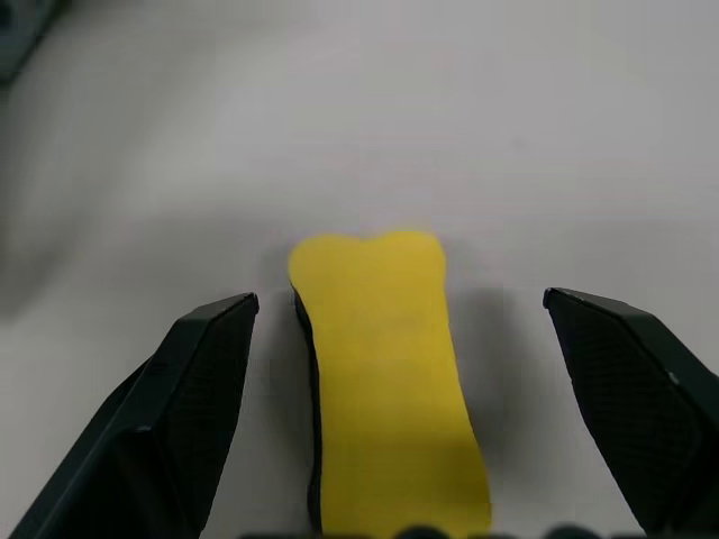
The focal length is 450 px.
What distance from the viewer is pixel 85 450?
0.055 metres

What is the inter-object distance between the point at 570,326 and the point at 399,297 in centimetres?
3.6

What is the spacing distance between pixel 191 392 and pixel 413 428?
1.82 inches

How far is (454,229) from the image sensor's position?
12.5cm

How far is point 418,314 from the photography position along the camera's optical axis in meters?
0.102

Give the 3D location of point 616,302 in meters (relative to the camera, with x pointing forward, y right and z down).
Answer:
(0.084, 0.050, 0.006)

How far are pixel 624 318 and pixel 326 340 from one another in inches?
2.22

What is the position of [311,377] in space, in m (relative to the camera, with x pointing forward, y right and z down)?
(0.106, -0.010, 0.026)

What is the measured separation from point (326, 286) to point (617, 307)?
5.9 cm

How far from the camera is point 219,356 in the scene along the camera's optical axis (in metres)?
0.078

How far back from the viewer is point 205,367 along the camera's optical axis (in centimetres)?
7.1

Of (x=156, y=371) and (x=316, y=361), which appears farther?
(x=316, y=361)

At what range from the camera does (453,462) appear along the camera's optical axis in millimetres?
86

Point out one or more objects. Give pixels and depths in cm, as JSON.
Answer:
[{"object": "yellow eraser", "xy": [388, 383], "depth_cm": 9.4}]

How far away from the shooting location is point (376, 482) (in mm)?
82

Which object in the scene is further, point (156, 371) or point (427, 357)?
point (427, 357)

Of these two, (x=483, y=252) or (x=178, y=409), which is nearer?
(x=178, y=409)

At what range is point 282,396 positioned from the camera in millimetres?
104
